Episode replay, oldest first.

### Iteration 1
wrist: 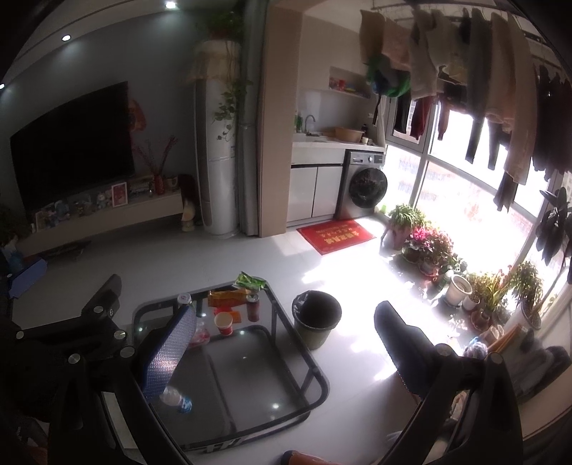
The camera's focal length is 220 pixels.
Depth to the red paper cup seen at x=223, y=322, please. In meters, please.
About 0.79 metres.

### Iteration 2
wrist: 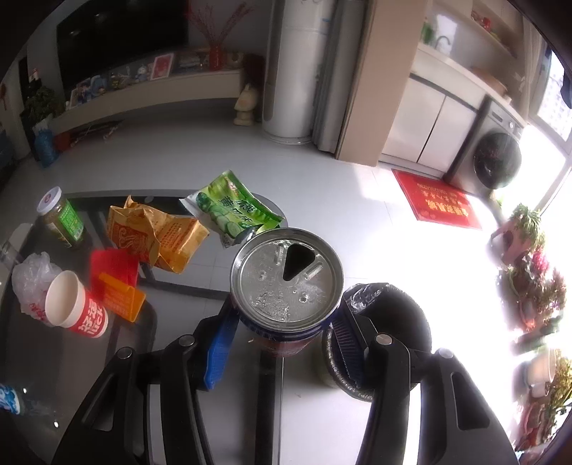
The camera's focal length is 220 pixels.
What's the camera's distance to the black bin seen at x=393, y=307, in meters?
About 0.49 metres.
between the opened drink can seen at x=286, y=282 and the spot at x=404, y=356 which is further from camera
The opened drink can seen at x=286, y=282.
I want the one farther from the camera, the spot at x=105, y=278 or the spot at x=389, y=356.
The spot at x=105, y=278.
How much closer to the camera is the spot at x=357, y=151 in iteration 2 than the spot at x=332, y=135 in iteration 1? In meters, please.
1.12 metres.
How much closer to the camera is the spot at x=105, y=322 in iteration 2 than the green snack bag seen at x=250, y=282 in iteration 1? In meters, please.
0.85 metres.
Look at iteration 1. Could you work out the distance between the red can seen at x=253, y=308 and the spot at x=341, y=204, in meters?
About 1.94 metres.
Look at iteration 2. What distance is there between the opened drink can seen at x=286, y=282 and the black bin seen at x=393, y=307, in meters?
About 0.50 metres.
